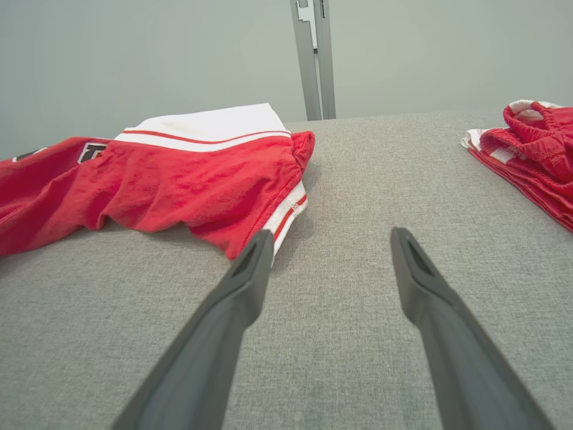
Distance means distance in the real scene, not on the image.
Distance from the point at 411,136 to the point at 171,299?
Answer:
approximately 313 mm
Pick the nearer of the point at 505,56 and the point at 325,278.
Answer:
the point at 325,278
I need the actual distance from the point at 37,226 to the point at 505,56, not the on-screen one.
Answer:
approximately 860 mm
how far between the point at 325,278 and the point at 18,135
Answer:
approximately 1118 mm
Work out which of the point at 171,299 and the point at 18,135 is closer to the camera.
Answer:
the point at 171,299
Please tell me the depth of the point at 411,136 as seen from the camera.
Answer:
approximately 351 mm
